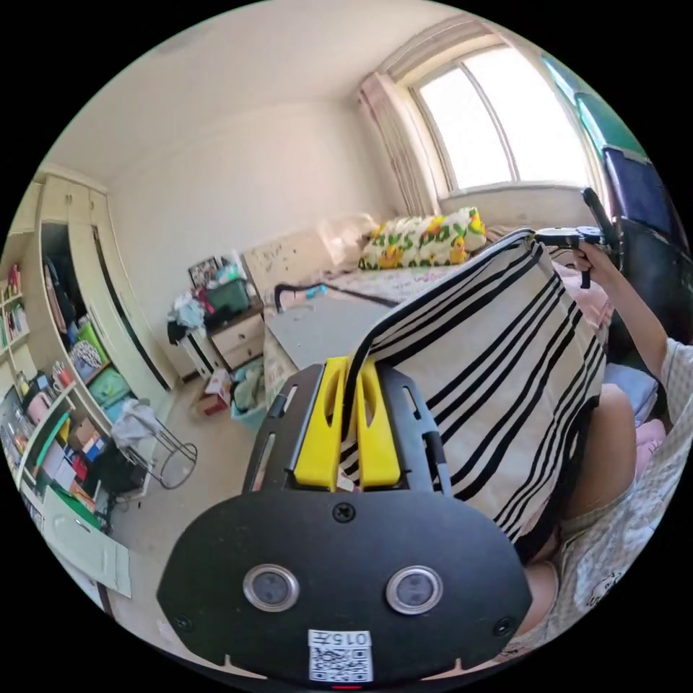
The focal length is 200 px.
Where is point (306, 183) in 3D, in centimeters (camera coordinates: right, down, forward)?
(-59.3, -227.1, 212.8)

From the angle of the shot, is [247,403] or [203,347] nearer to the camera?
[247,403]

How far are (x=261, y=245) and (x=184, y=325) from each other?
1.332 m

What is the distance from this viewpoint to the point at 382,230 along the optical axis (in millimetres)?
1925

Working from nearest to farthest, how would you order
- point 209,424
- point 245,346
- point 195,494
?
1. point 195,494
2. point 209,424
3. point 245,346

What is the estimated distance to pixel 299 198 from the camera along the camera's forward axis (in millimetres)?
2184

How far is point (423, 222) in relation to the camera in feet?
5.430

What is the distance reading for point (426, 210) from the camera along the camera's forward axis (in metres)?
2.071

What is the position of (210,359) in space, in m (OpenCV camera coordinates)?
(-1.532, 0.067, 1.913)

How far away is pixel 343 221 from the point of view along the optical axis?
252.1cm

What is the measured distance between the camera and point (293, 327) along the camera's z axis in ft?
3.787

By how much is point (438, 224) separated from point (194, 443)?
9.145 feet

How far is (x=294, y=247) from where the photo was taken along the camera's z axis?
234.9cm

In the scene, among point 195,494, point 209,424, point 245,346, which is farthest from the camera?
point 245,346

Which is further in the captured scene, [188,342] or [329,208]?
[329,208]

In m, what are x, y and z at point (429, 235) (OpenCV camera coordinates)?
(0.692, -1.031, 1.536)

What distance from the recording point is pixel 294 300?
1.883 m

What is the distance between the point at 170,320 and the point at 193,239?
113.5 centimetres

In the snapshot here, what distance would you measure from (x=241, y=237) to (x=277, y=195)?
2.406 feet

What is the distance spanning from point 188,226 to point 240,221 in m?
0.699

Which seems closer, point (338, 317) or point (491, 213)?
point (338, 317)

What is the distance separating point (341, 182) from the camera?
7.463ft

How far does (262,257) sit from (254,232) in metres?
0.371
